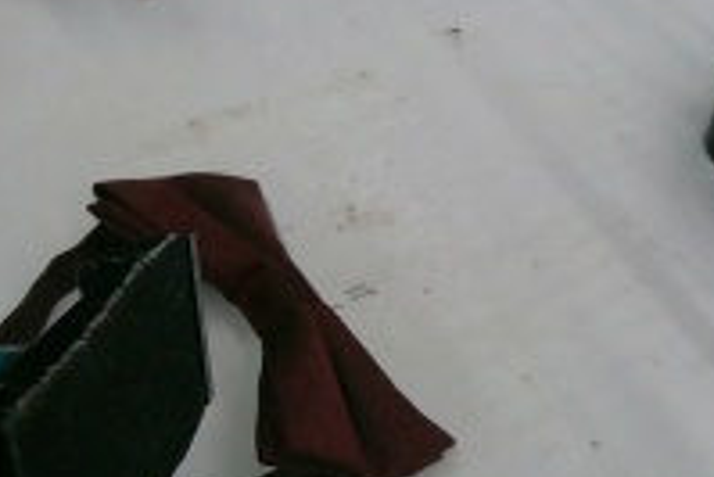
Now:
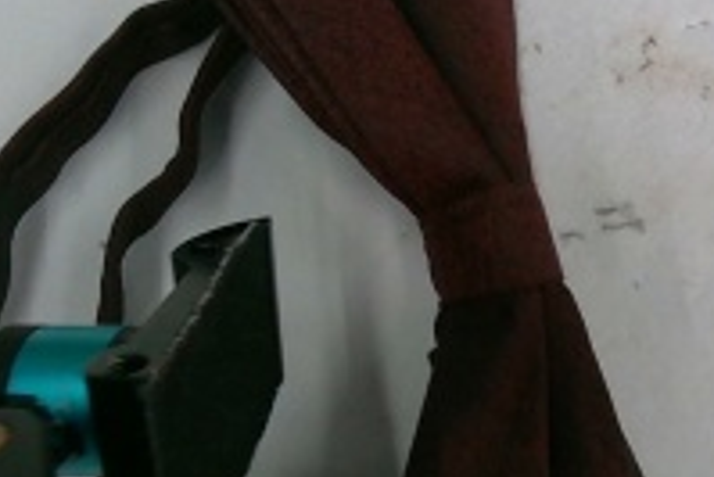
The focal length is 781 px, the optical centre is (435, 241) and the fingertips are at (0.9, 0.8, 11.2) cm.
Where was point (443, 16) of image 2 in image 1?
[225, 207]
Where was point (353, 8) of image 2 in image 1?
[174, 207]
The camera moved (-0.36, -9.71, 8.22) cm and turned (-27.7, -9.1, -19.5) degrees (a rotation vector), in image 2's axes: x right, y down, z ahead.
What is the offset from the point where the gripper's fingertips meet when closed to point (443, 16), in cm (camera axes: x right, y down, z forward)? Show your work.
Same point in image 1: (225, 207)
Lens distortion: small
With the camera's turn undone = (225, 207) rotated by (27.7, 9.1, 19.5) degrees = (427, -260)
Shift in y = -260 - 16 = -276 px
Pixels from centre = -260 - 241 = -501 px
Depth = (focal length * move down - pixels from centre * move ahead) / shift = (781 * (-9.71) - (-501) * 8.22) / (-276) = (-7583.51 - (-4118.22)) / (-276) = -3465.29 / (-276) = 12.6 cm
Right of the camera = (x - centre x) * depth / focal length = (443 - 435) * 12.6 / 781 = 0.1 cm
Down from the camera = (y - centre y) * depth / focal length = (16 - 241) * 12.6 / 781 = -3.6 cm
Offset = (right, down, depth) - fingertips = (0.1, -3.6, 12.6) - (0.9, 0.8, 11.2) = (-0.8, -4.4, 1.4) cm
Would the fingertips close on that exact spot? no
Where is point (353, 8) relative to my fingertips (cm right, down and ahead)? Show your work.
Same point in image 1: (174, 207)
Lens distortion: small
With the camera's turn undone = (174, 207) rotated by (27.7, 9.1, 19.5) degrees = (372, -278)
Shift in y = -278 - 8 = -286 px
Pixels from centre = -278 - 241 = -519 px
Depth = (focal length * move down - pixels from centre * move ahead) / shift = (781 * (-9.71) - (-519) * 8.22) / (-286) = (-7583.51 - (-4266.18)) / (-286) = -3317.33 / (-286) = 11.6 cm
Right of the camera = (x - centre x) * depth / focal length = (353 - 435) * 11.6 / 781 = -1.2 cm
Down from the camera = (y - centre y) * depth / focal length = (8 - 241) * 11.6 / 781 = -3.5 cm
Offset = (right, down, depth) - fingertips = (-1.2, -3.5, 11.6) - (0.9, 0.8, 11.2) = (-2.1, -4.3, 0.4) cm
Would the fingertips close on that exact spot? no
